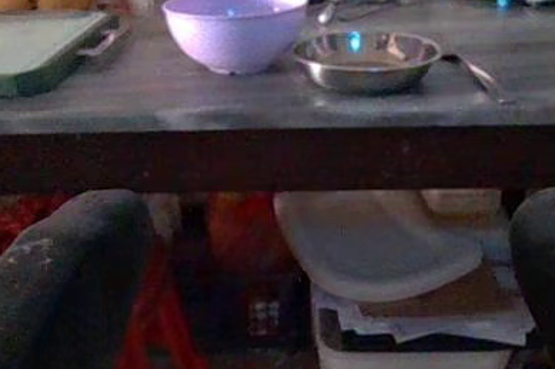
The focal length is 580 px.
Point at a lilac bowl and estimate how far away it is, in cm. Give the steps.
Location: (236, 26)
Endpoints: (169, 31), (301, 31)
Apparent size = 301 - 169 = 132 px
Physical size: about 12.1 cm
Depth = focal length * physical size / apparent size = 580 * 12.1 / 132 = 53.2 cm
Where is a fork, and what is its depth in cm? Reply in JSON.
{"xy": [478, 74], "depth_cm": 52.2}
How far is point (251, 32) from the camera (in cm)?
50.5
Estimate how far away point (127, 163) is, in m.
0.491
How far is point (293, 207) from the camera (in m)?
1.093
